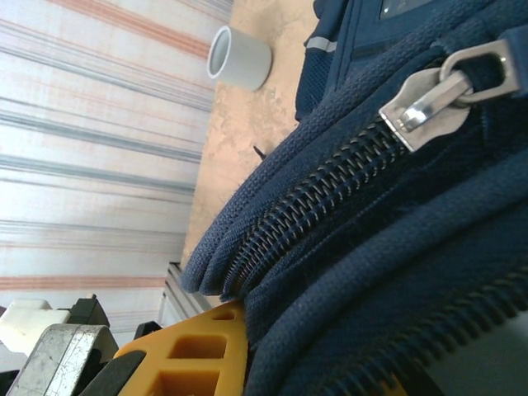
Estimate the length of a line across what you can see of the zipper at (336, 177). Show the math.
Physical size ≈ 6.5 cm
Edges: (234, 253), (510, 50)
Apparent size = √((510 - 234)² + (253 - 50)²) = 343 px
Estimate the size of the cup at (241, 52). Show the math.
Physical size ≈ 7.3 cm
Edges: (231, 84), (248, 34)
Apparent size = √((248 - 231)² + (84 - 34)²) = 53 px
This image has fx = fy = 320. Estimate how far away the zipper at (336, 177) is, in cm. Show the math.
Distance = focal length · physical size / apparent size = 320 · 6.5 / 343 = 6.1 cm
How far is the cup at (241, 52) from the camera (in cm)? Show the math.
Distance = focal length · physical size / apparent size = 320 · 7.3 / 53 = 44.1 cm
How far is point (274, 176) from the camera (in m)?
0.071
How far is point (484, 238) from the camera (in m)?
0.051
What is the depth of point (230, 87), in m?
0.595
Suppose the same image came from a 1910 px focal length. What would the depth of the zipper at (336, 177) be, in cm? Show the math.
Distance = focal length · physical size / apparent size = 1910 · 6.5 / 343 = 36.2 cm
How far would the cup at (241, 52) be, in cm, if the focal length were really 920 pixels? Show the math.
Distance = focal length · physical size / apparent size = 920 · 7.3 / 53 = 126.7 cm
